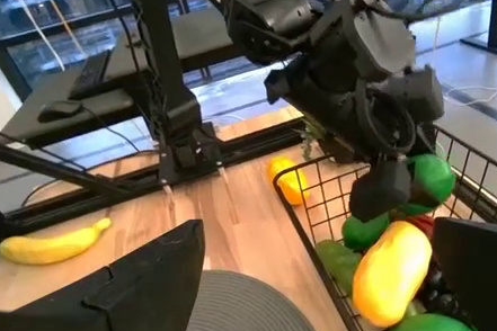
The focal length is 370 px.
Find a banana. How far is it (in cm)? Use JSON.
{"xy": [27, 250], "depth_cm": 57.8}
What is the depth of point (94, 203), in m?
0.672
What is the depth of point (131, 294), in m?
0.065
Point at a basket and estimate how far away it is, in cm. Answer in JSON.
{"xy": [496, 197], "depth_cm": 49.6}
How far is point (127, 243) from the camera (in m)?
0.581
